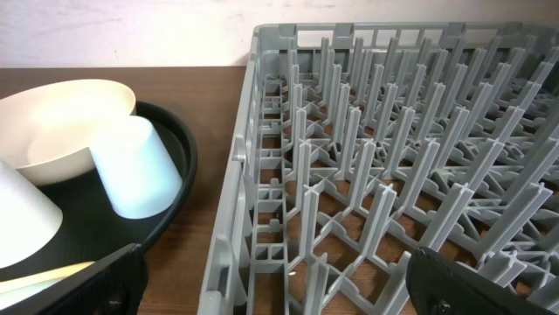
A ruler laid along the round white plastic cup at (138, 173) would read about 10.1 centimetres.
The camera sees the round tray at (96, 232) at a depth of 27.7 centimetres.
